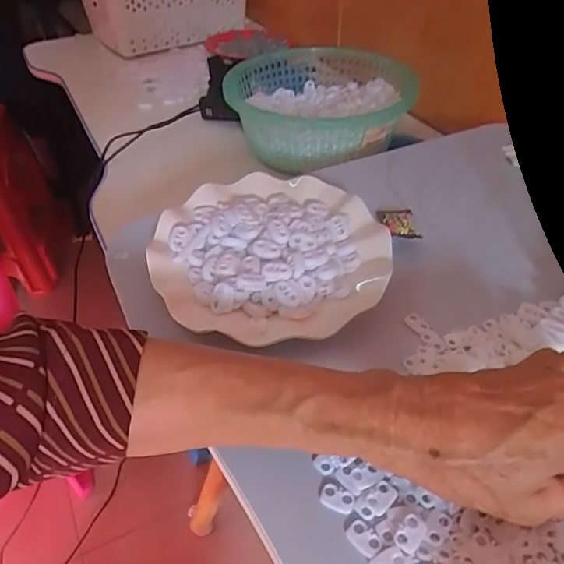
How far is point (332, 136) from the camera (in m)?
0.58
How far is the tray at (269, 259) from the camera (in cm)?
38.2
